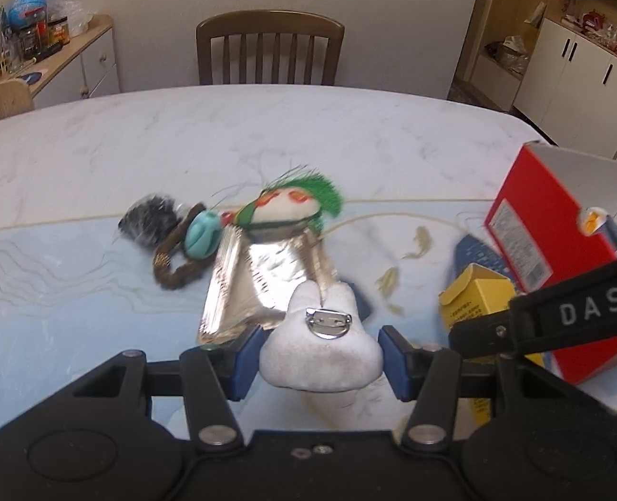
closer one (the green tassel located at <291, 206>, the wooden chair located at <270, 22>) = the green tassel
closer one (the silver foil pouch located at <264, 278>, the spot at pixel <256, 100>) = the silver foil pouch located at <264, 278>
closer one (the turquoise bead located at <201, 235>, the white plush brooch located at <319, 349>) = the white plush brooch
closer one (the sideboard located at <88, 54>, the marble-pattern table located at <140, 139>) = the marble-pattern table
closer one (the spot at pixel <570, 484>, the spot at pixel <380, 133>) = the spot at pixel <570, 484>
closer one (the spot at pixel <177, 411>, the spot at pixel <330, 294>) = the spot at pixel <330, 294>
distance camera to the spot at pixel <340, 419> = 21.5 cm
